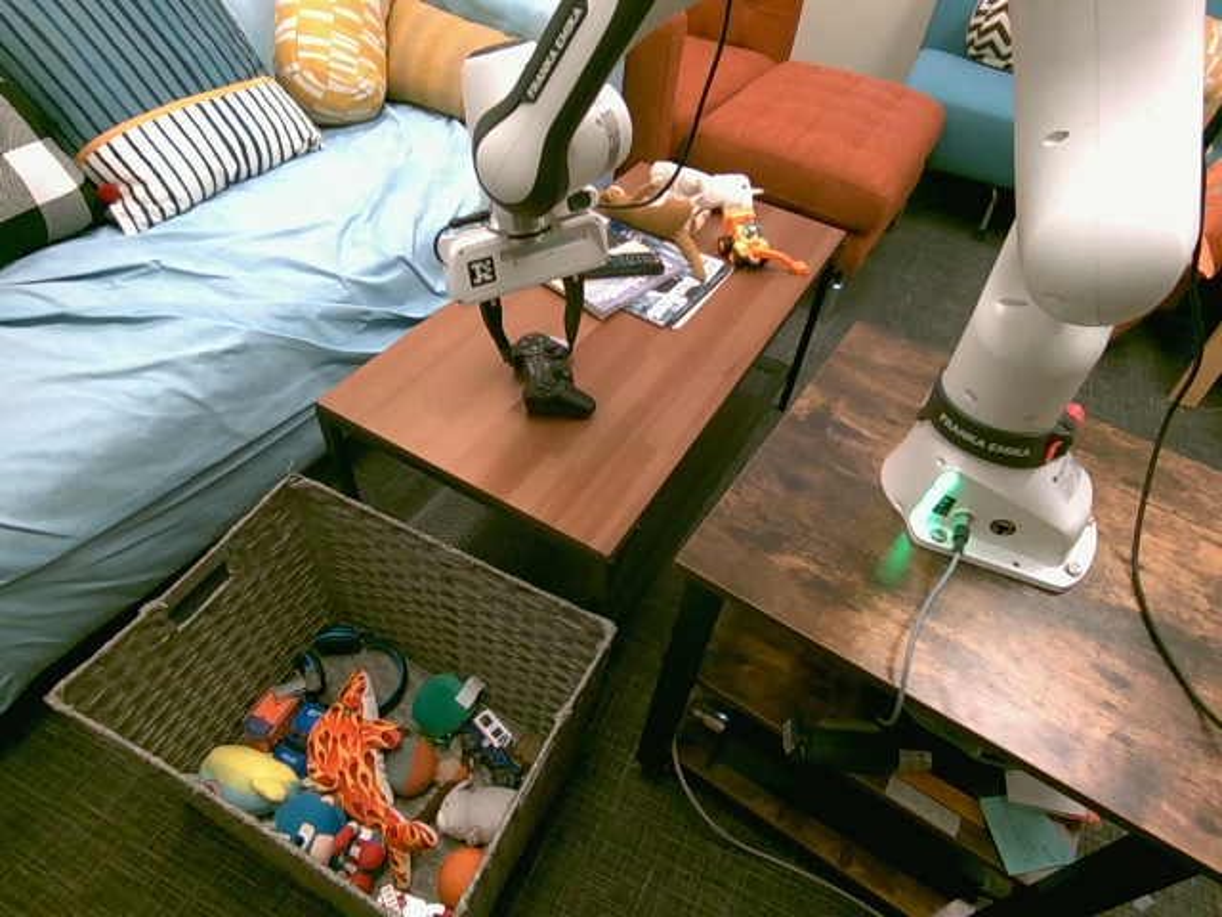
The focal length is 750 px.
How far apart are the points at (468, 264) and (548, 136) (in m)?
0.23
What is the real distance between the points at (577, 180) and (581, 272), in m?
0.22
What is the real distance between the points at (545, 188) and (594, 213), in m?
0.20
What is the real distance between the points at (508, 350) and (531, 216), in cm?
24.6
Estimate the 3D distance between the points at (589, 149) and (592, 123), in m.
0.03
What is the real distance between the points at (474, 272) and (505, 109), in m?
0.22
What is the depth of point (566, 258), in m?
0.89
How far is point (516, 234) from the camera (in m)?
0.84
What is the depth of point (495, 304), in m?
0.88
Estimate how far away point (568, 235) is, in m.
0.88
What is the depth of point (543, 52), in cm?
60.8
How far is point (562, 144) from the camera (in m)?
0.64
